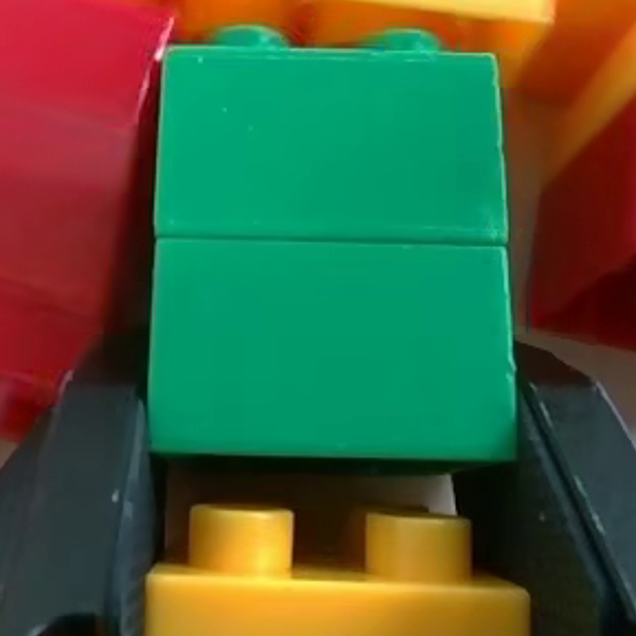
1. quick one: in the image, would the yellow brick seen at (403, 630) go down or up to get to the green block seen at (295, 348)?
up
2. Would a finger opening of 3.4 centimeters be wide enough for the green block seen at (295, 348)?
yep
